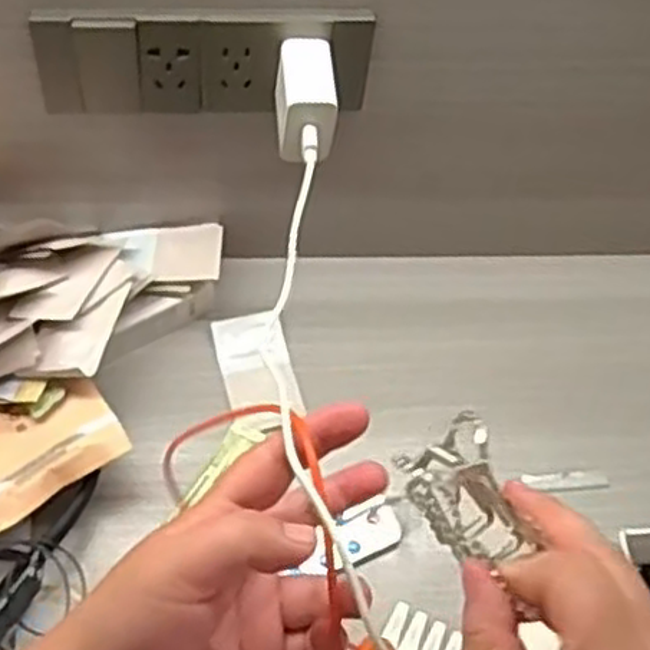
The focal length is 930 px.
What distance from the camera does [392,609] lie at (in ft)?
1.921

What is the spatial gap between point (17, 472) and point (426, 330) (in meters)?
0.300

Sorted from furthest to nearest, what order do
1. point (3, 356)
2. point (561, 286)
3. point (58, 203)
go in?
1. point (561, 286)
2. point (58, 203)
3. point (3, 356)

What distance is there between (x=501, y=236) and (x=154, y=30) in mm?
326

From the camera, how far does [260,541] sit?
340 mm

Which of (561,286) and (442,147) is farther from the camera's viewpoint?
(561,286)

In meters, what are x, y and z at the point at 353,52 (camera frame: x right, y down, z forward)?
(0.017, -0.160, 0.536)

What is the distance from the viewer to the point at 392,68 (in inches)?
23.48

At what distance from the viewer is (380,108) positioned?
24.10 inches

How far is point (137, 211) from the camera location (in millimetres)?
667

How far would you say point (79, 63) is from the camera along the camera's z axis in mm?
521

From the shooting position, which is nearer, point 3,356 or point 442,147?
point 3,356

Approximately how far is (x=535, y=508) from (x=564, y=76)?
363 mm

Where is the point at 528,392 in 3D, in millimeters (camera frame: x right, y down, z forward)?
(143, 46, 673)

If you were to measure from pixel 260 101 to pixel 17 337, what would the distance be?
21.3cm

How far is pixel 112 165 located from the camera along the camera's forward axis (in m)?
0.650

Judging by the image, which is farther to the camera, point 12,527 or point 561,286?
point 561,286

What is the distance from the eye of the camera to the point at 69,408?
1.917 ft

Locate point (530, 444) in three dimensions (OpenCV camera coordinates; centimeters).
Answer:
(13.9, 8.0, 65.6)

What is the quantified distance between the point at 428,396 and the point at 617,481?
136mm

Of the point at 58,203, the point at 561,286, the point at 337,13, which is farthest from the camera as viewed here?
the point at 561,286

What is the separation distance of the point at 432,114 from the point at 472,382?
0.627 ft

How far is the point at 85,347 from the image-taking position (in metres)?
0.586
